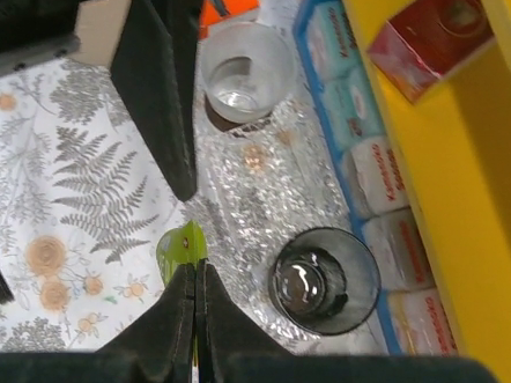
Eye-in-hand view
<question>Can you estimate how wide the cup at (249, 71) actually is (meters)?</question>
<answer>0.082</answer>
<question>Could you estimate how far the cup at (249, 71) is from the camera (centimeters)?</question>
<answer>43.9</answer>
